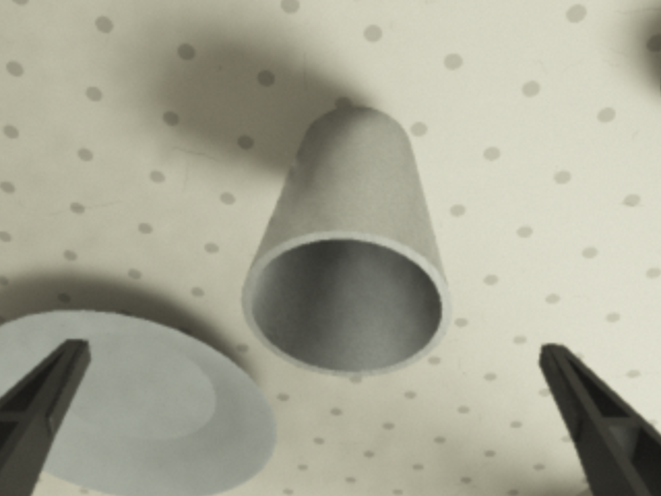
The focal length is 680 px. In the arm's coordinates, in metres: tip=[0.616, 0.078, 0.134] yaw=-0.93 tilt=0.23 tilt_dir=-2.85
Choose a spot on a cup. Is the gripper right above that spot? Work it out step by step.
Cup: at (350, 282)
Where the gripper would land: (348, 49)
Error right in the image ≈ 0.006 m
Error up in the image ≈ -0.072 m
Image right, in the arm's axes = (cos(yaw), sin(yaw)) = (cos(-0.93), sin(-0.93)) = (0.598, -0.802)
Image up, in the arm's axes = (-sin(yaw), cos(yaw)) = (0.802, 0.598)
Move = error right × image right + error up × image up = 0.006 × (0.598, -0.802) + (-0.072) × (0.802, 0.598) = (-0.054, -0.048) m
Goal = tip + move = (0.616, 0.078) + (-0.054, -0.048) = (0.562, 0.030) m
Length of the move = √((-0.054)² + (-0.048)²) = 0.072 m
Lined up (within 0.02 m)? 0.072 ≥ 0.02, so no
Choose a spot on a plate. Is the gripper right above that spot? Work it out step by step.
Plate: at (137, 406)
Where the gripper would land: (348, 49)
Error right in the image ≈ -0.115 m
Error up in the image ≈ -0.229 m
Image right, in the arm's axes = (cos(yaw), sin(yaw)) = (cos(-0.93), sin(-0.93)) = (0.598, -0.802)
Image up, in the arm's axes = (-sin(yaw), cos(yaw)) = (0.802, 0.598)
Move = error right × image right + error up × image up = -0.115 × (0.598, -0.802) + (-0.229) × (0.802, 0.598) = (-0.252, -0.045) m
Goal = tip + move = (0.616, 0.078) + (-0.252, -0.045) = (0.364, 0.033) m
Length of the move = √((-0.252)² + (-0.045)²) = 0.256 m
Lined up (within 0.02 m)? 0.256 ≥ 0.02, so no
